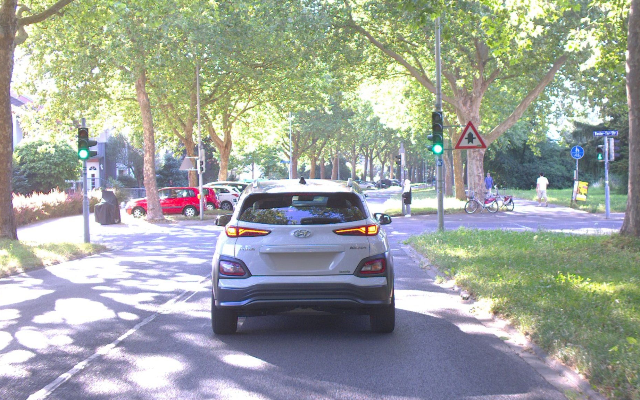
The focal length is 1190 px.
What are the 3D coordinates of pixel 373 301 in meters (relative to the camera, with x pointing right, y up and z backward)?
(0.50, -0.94, -11.12)

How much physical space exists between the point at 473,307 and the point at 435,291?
224cm

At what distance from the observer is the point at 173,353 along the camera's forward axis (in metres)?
10.9

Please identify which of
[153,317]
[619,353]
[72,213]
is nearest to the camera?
[619,353]

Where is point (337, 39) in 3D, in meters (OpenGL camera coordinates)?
(0.76, 6.79, -50.50)

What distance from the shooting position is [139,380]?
9286mm

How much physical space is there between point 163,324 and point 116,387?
4328 millimetres

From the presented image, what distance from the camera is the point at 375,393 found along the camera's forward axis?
28.5 feet

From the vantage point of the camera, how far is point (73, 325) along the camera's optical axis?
13354 millimetres

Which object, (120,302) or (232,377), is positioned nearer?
(232,377)

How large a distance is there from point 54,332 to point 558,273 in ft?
23.9

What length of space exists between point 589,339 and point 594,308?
85.2 inches

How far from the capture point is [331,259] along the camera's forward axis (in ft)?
36.2

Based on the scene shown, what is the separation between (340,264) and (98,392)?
117 inches

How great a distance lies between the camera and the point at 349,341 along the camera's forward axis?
11.6 m

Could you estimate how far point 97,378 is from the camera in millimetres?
9518

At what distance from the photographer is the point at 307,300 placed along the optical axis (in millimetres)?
10985

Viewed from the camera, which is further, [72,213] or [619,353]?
[72,213]

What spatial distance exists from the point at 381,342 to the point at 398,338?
0.53 feet

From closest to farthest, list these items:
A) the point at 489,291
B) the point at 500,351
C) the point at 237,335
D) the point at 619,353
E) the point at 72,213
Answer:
1. the point at 619,353
2. the point at 500,351
3. the point at 237,335
4. the point at 489,291
5. the point at 72,213

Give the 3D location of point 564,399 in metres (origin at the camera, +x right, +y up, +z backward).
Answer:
(1.71, -1.38, -8.30)

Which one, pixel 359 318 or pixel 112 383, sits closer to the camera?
pixel 112 383

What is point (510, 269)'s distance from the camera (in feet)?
59.5
